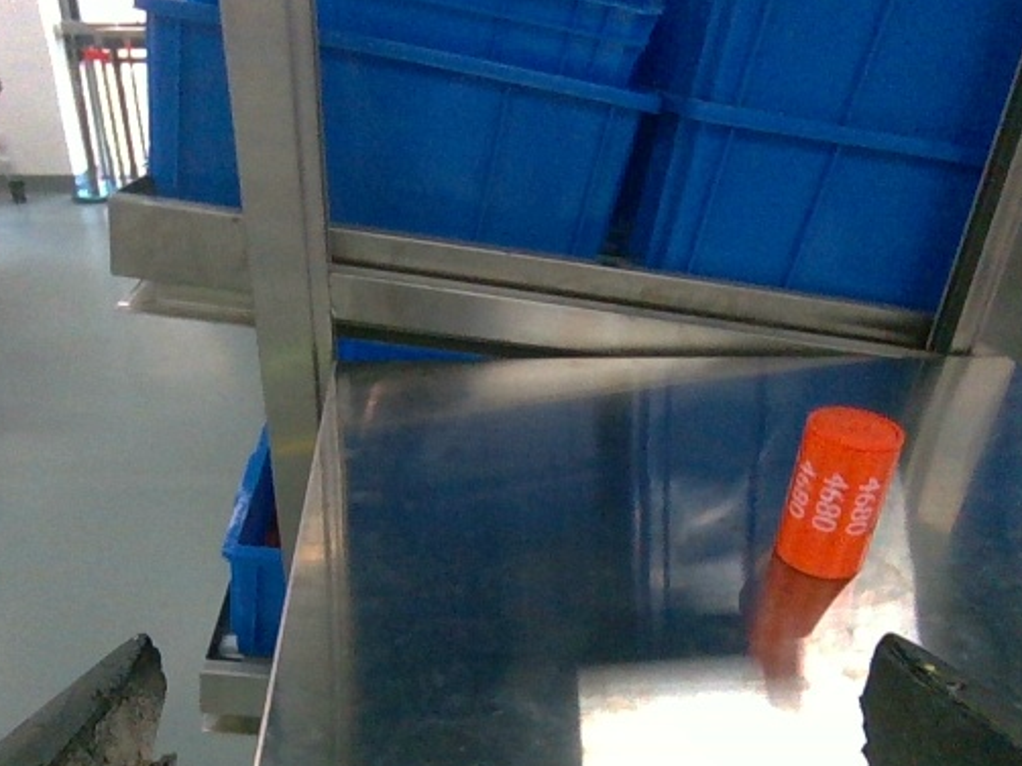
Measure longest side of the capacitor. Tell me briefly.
close to 9.3 cm
